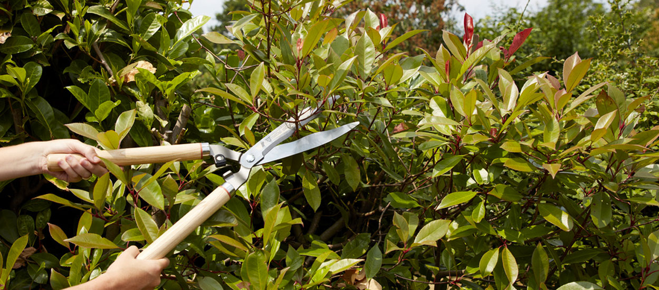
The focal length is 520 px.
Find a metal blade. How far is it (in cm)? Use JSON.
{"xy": [306, 143], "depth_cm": 86.4}
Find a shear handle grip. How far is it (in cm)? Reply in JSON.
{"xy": [138, 155], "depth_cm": 83.4}
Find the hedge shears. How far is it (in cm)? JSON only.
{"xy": [219, 157], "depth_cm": 86.4}
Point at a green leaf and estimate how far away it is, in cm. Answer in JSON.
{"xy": [92, 241], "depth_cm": 78.7}
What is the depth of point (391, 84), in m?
0.943
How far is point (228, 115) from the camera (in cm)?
118.3
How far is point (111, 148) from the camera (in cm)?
85.4
